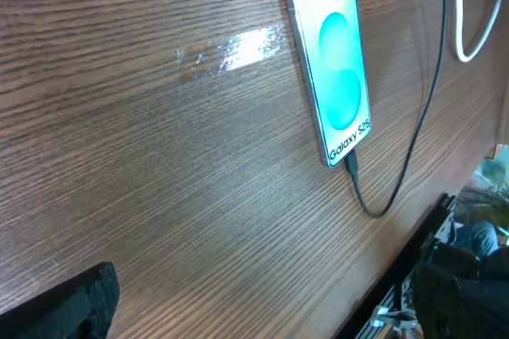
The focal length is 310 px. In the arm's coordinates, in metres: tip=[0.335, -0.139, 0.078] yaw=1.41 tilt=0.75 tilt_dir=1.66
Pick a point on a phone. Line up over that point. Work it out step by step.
Phone: pixel (323, 19)
Going straight down, the gripper lands at: (147, 195)
Error right in the image: about 0.135 m
Error up in the image: about 0.103 m
Image right, in the arm's axes = (cos(yaw), sin(yaw)) = (cos(1.41), sin(1.41)) = (0.160, 0.987)
Image up, in the arm's axes = (-sin(yaw), cos(yaw)) = (-0.987, 0.160)
Move = error right * image right + error up * image up = 0.135 * (0.160, 0.987) + 0.103 * (-0.987, 0.160) = (-0.080, 0.150) m
Goal = tip + move = (0.335, -0.139) + (-0.080, 0.150) = (0.255, 0.011) m
Length of the move = sqrt((-0.080)^2 + 0.150^2) = 0.170 m
Lined up already (within 0.02 m)? 0.170 >= 0.02, so no
